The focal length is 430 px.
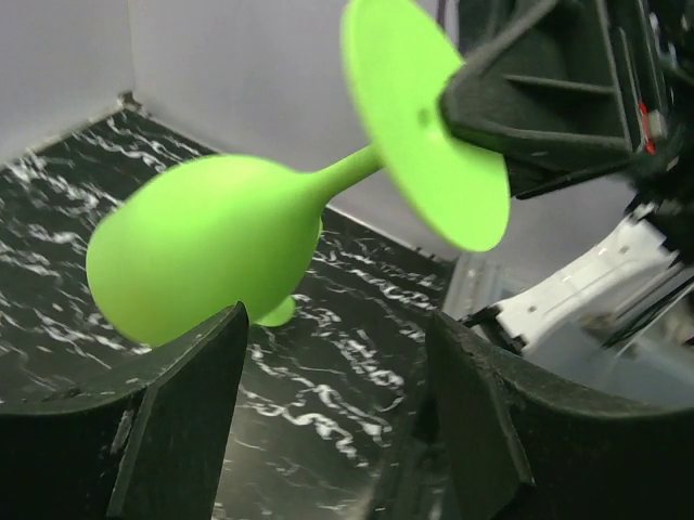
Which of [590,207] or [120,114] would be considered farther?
[120,114]

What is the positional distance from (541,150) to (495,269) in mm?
690

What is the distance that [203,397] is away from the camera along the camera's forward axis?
0.102 meters

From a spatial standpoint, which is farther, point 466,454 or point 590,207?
point 590,207

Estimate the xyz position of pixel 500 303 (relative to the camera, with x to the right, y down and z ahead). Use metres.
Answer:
(0.190, 0.048, 0.500)

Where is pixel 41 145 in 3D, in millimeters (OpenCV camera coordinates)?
(-496, -196, 700)

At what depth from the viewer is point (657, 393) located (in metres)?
0.750

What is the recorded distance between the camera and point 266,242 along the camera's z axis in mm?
161

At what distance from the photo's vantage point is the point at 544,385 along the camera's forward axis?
79 millimetres

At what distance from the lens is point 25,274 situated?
53.9 cm

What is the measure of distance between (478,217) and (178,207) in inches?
4.49

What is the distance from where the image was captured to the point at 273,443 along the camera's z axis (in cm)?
48.2

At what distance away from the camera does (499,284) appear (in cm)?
76.8

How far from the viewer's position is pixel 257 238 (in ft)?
0.525

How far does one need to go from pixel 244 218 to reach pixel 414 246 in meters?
0.654

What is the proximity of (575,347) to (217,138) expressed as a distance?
0.764 meters

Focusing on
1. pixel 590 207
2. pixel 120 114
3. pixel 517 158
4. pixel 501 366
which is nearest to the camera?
pixel 501 366
